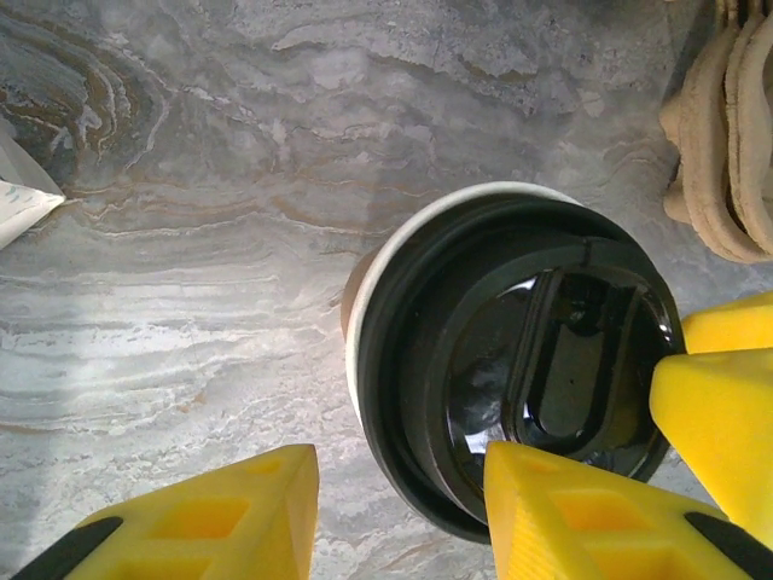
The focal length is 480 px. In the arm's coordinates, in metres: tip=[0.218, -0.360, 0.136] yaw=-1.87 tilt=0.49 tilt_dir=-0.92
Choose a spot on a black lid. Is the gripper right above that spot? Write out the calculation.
Black lid: pixel (483, 364)
Going straight down, the gripper lands at: (379, 443)
Offset right in the image: about 0.022 m
Offset up in the image: about 0.018 m
Image right, in the arm's axes = (cos(yaw), sin(yaw)) = (cos(-1.87), sin(-1.87)) = (-0.295, -0.956)
Image up, in the arm's axes = (-sin(yaw), cos(yaw)) = (0.956, -0.295)
Move = offset right * image right + offset up * image up = 0.022 * (-0.295, -0.956) + 0.018 * (0.956, -0.295) = (0.011, -0.026) m
Target = tip + move = (0.218, -0.360) + (0.011, -0.026) = (0.229, -0.386) m
Distance to move = sqrt(0.011^2 + (-0.026)^2) = 0.028 m
Lined up (within 0.02 m)? 0.028 >= 0.02, so no
